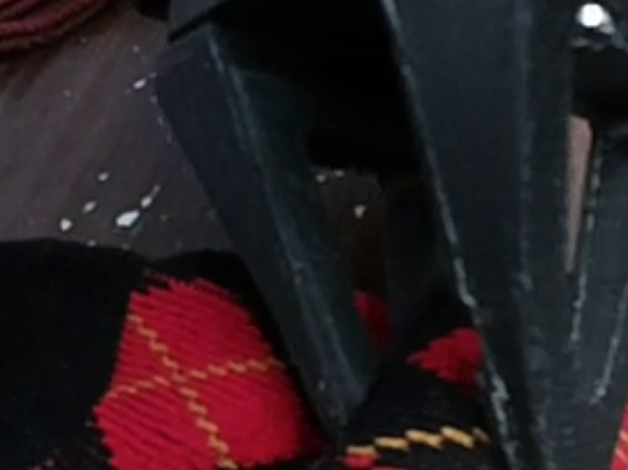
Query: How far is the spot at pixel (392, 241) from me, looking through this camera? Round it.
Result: 0.14 meters
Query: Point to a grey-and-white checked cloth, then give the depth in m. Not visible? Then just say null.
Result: null
